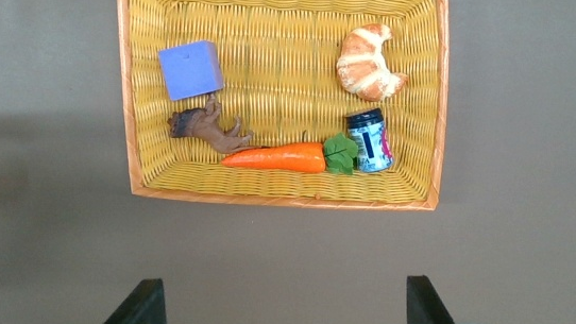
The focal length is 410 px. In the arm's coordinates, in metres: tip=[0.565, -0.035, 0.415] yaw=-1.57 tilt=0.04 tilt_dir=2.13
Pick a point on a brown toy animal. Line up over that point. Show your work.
Brown toy animal: at (192, 121)
Going straight down, the gripper lands at: (314, 136)
Offset right in the image ≈ -0.158 m
Offset up in the image ≈ 0.025 m
Image right, in the arm's axes = (cos(yaw), sin(yaw)) = (cos(-1.57), sin(-1.57)) = (0.001, -1.000)
Image up, in the arm's axes = (-sin(yaw), cos(yaw)) = (1.000, 0.001)
Move = offset right * image right + offset up * image up = -0.158 * (0.001, -1.000) + 0.025 * (1.000, 0.001) = (0.025, 0.158) m
New position = tip + move = (0.565, -0.035) + (0.025, 0.158) = (0.590, 0.123) m
Distance to move = sqrt(0.025^2 + 0.158^2) = 0.160 m
Lined up to begin with (within 0.02 m)? 0.160 >= 0.02, so no
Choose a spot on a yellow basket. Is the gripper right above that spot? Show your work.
Yellow basket: at (277, 24)
Going straight down, the gripper lands at: (314, 136)
Offset right in the image ≈ -0.047 m
Offset up in the image ≈ 0.150 m
Image right, in the arm's axes = (cos(yaw), sin(yaw)) = (cos(-1.57), sin(-1.57)) = (0.001, -1.000)
Image up, in the arm's axes = (-sin(yaw), cos(yaw)) = (1.000, 0.001)
Move = offset right * image right + offset up * image up = -0.047 * (0.001, -1.000) + 0.150 * (1.000, 0.001) = (0.150, 0.047) m
New position = tip + move = (0.565, -0.035) + (0.150, 0.047) = (0.715, 0.012) m
Distance to move = sqrt(0.150^2 + 0.047^2) = 0.157 m
Lined up (within 0.02 m)? 0.157 >= 0.02, so no
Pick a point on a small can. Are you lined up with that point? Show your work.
Small can: at (366, 125)
Going straight down, the gripper lands at: (314, 136)
Offset right in the image ≈ 0.066 m
Offset up in the image ≈ 0.019 m
Image right, in the arm's axes = (cos(yaw), sin(yaw)) = (cos(-1.57), sin(-1.57)) = (0.001, -1.000)
Image up, in the arm's axes = (-sin(yaw), cos(yaw)) = (1.000, 0.001)
Move = offset right * image right + offset up * image up = 0.066 * (0.001, -1.000) + 0.019 * (1.000, 0.001) = (0.019, -0.066) m
New position = tip + move = (0.565, -0.035) + (0.019, -0.066) = (0.584, -0.101) m
Distance to move = sqrt(0.019^2 + (-0.066)^2) = 0.069 m
Lined up (within 0.02 m)? 0.069 >= 0.02, so no
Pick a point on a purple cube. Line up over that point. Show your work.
Purple cube: at (190, 67)
Going straight down, the gripper lands at: (314, 136)
Offset right in the image ≈ -0.147 m
Offset up in the image ≈ 0.094 m
Image right, in the arm's axes = (cos(yaw), sin(yaw)) = (cos(-1.57), sin(-1.57)) = (0.001, -1.000)
Image up, in the arm's axes = (-sin(yaw), cos(yaw)) = (1.000, 0.001)
Move = offset right * image right + offset up * image up = -0.147 * (0.001, -1.000) + 0.094 * (1.000, 0.001) = (0.094, 0.147) m
New position = tip + move = (0.565, -0.035) + (0.094, 0.147) = (0.659, 0.112) m
Distance to move = sqrt(0.094^2 + 0.147^2) = 0.174 m
Lined up to begin with (within 0.02 m)? 0.174 >= 0.02, so no
